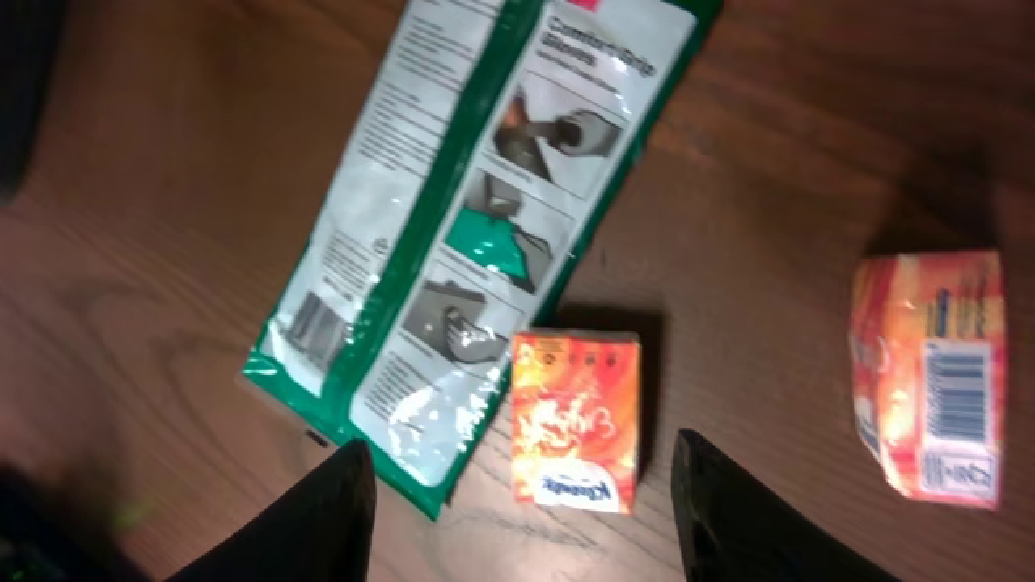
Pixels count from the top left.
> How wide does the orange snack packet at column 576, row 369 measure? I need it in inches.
2.0 in.
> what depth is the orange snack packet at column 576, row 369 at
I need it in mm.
212 mm.
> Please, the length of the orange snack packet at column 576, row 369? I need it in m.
0.073 m.
